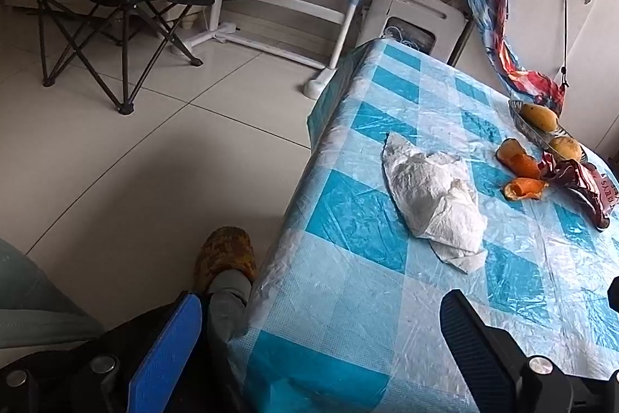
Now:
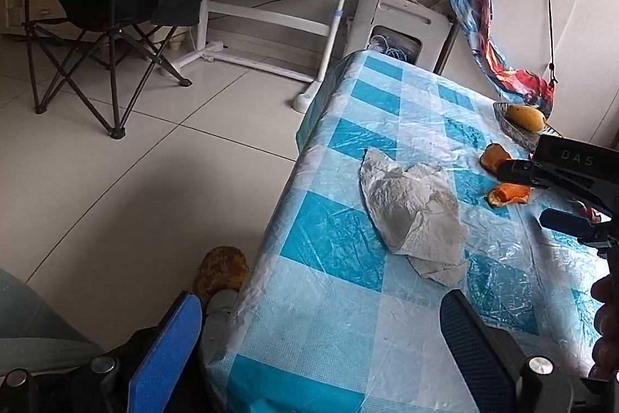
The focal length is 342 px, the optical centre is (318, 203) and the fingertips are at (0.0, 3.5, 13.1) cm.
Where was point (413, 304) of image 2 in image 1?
[435, 288]
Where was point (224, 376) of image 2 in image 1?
[245, 353]
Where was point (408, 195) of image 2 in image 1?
[431, 180]
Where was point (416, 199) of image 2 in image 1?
[439, 185]
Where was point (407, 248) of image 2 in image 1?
[430, 232]
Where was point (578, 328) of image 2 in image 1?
[587, 325]
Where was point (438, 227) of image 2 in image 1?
[460, 213]
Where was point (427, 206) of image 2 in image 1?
[450, 192]
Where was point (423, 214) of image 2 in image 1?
[446, 199]
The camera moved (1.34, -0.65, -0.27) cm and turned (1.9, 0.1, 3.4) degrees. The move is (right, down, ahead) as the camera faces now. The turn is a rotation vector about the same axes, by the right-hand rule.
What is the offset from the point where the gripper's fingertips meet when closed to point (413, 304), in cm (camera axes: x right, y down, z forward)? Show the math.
In image 1: (435, 288)
Lens distortion: small
With the camera's turn undone = (435, 288) rotated by (-1.9, -0.1, -3.4) degrees = (441, 293)
Parallax in x = 441 - 413 = 28 px
Pixels from centre = 441 - 318 = 123 px
Depth = (focal length * move right - pixels from centre * move ahead) / parallax = (342 * 1.34 - 123 * (-0.27)) / 28 = (458.28 - (-33.21)) / 28 = 491.49 / 28 = 17.6 cm
Right of the camera ≈ 5.2 cm
Down from the camera ≈ 5.5 cm
From the fingertips = (right, down, depth) - fingertips = (5.2, 5.5, 17.6) - (0.0, 3.5, 13.1) = (5.2, 2.0, 4.5) cm
Between the fingers? no
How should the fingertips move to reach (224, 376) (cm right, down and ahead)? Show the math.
In image 1: (245, 353)
Lens distortion: too large to triangulate
Depth by eye ≈ 12.2 cm
Right of the camera ≈ -3.8 cm
Down from the camera ≈ 7.0 cm
From the fingertips = (right, down, depth) - fingertips = (-3.8, 7.0, 12.2) - (0.0, 3.5, 13.1) = (-3.8, 3.5, -0.9) cm
Between the fingers? no
